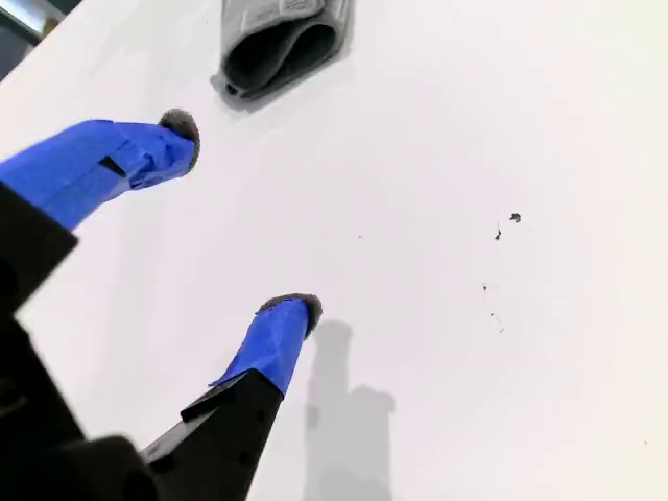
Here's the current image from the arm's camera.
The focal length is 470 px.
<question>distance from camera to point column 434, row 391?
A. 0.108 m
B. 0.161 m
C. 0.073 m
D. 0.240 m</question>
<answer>B.</answer>
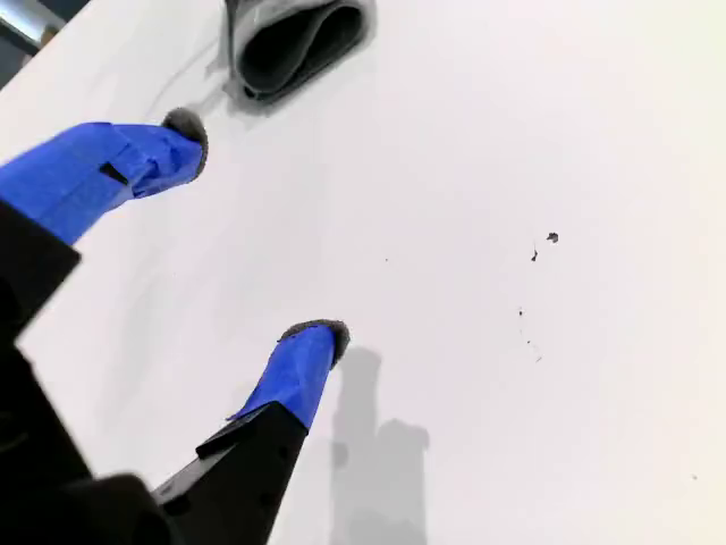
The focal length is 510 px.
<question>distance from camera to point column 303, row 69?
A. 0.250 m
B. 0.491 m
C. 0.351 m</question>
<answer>A.</answer>
